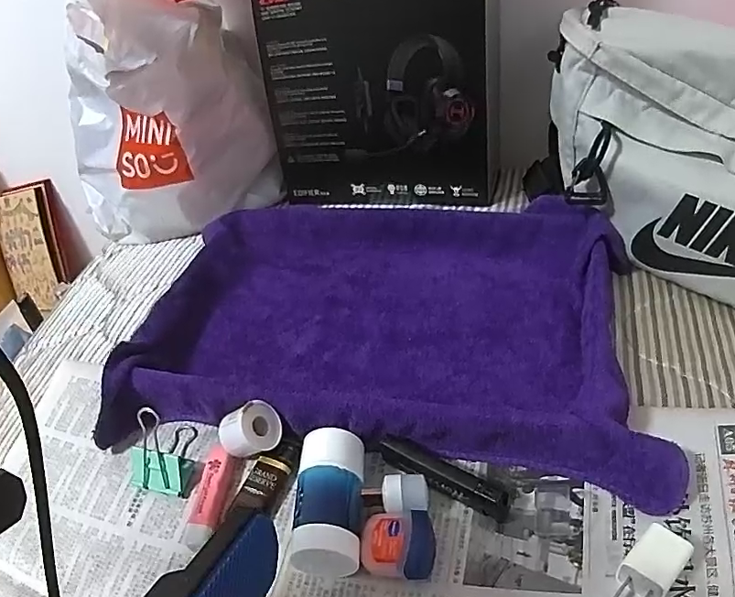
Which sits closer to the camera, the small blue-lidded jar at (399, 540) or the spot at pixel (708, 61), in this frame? The small blue-lidded jar at (399, 540).
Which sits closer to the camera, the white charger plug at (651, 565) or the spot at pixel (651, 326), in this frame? The white charger plug at (651, 565).
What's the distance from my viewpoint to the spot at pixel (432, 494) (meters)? 0.300 m.
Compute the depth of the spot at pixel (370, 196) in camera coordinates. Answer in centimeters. 56.0 cm.
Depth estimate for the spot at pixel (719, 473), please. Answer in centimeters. 25.9 cm.
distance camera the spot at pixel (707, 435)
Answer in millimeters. 279 mm.
